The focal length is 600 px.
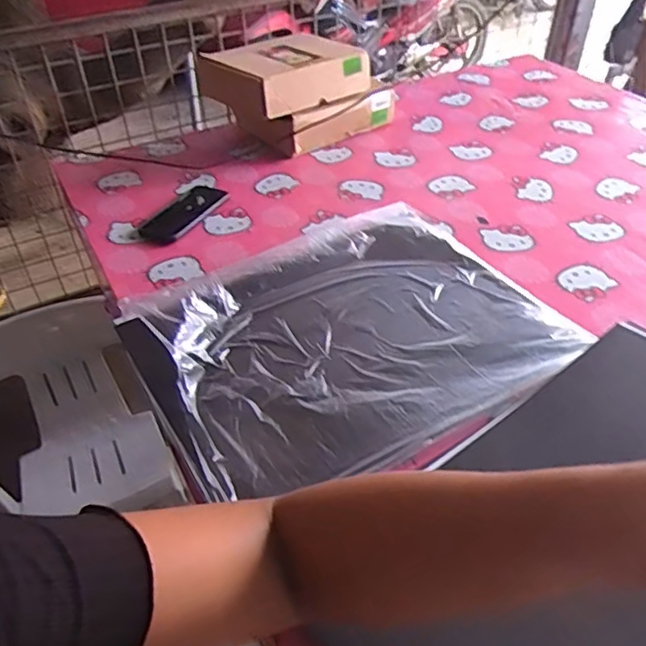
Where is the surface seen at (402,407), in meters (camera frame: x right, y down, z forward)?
(0.093, 0.098, 0.705)

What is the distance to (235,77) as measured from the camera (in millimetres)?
1165

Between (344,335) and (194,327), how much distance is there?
19.7 centimetres

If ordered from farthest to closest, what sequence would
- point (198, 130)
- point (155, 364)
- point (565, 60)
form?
point (565, 60)
point (198, 130)
point (155, 364)

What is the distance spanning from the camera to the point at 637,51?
72.40 inches

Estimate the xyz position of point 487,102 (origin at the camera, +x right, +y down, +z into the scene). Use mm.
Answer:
(378, -506, 1386)

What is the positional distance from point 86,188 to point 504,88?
984 millimetres

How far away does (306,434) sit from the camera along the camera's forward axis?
68.0 cm

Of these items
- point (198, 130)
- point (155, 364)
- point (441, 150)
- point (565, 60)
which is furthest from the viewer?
point (565, 60)

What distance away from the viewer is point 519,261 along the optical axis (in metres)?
0.937

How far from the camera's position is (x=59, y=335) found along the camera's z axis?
1.382 metres

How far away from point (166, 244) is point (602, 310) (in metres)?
0.668

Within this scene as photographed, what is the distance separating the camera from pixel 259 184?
1.102 meters

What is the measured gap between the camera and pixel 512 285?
0.889 metres

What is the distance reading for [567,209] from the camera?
1033 millimetres

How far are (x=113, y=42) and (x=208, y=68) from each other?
7.26 inches

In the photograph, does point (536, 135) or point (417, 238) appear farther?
point (536, 135)

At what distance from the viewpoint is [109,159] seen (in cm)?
116.8

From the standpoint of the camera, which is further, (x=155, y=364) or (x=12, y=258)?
(x=12, y=258)

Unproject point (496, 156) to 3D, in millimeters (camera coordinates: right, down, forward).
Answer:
(339, -325, 1179)

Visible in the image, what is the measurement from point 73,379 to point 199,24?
831 millimetres

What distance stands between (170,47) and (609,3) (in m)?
1.239

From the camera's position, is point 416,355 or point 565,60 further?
point 565,60
